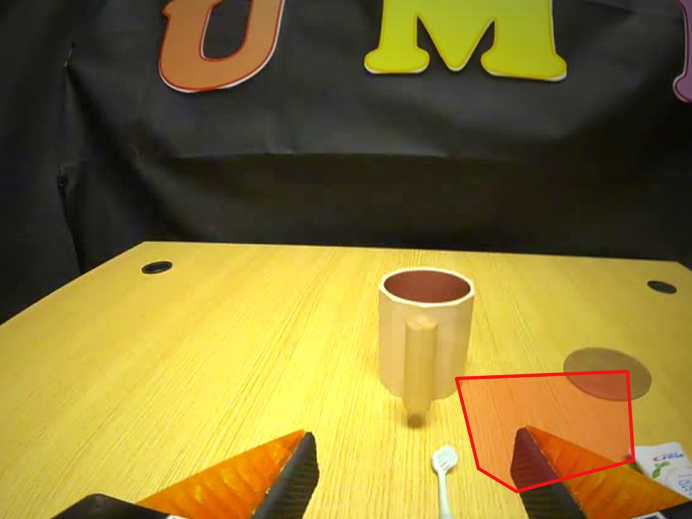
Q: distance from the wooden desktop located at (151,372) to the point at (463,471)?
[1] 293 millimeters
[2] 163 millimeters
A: [1]
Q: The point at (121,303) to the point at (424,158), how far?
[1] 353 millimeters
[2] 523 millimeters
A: [2]
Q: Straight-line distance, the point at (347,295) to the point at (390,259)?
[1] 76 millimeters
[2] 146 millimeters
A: [2]
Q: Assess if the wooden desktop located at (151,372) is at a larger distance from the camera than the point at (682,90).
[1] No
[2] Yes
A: [1]
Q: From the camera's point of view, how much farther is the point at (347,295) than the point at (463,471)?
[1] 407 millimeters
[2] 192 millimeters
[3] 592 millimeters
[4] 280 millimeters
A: [4]
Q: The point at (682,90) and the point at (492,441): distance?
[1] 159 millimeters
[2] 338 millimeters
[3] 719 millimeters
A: [3]
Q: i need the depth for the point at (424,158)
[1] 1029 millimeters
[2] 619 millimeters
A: [2]
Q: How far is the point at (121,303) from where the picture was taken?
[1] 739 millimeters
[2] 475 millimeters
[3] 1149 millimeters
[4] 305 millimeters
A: [2]
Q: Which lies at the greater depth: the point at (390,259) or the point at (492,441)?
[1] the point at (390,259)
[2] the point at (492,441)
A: [1]
